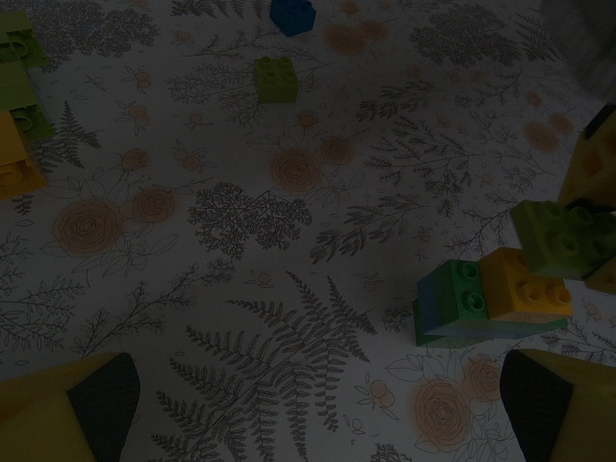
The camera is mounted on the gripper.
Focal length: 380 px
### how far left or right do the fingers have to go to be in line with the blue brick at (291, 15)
2.1 centimetres to the left or so.

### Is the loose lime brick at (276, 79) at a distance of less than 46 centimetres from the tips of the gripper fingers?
yes

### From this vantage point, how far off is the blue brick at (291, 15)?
It's about 34.5 centimetres away.

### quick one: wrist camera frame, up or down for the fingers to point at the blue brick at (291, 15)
Direction: up.

